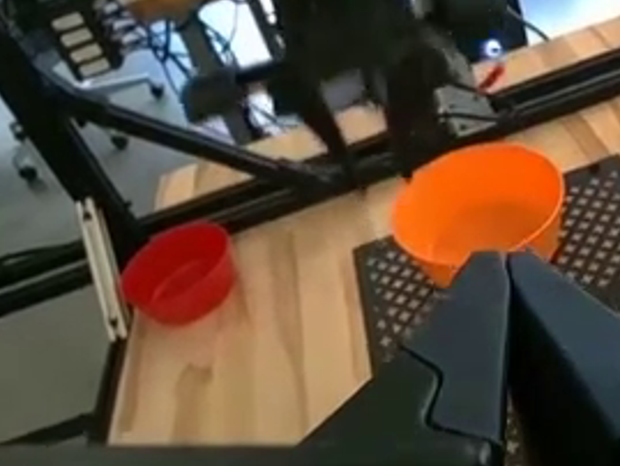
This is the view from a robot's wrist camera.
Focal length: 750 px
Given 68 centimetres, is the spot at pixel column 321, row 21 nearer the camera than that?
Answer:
Yes
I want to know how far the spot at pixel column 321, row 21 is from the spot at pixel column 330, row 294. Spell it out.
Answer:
Forty-four centimetres
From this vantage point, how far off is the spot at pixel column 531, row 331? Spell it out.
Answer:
Nine centimetres
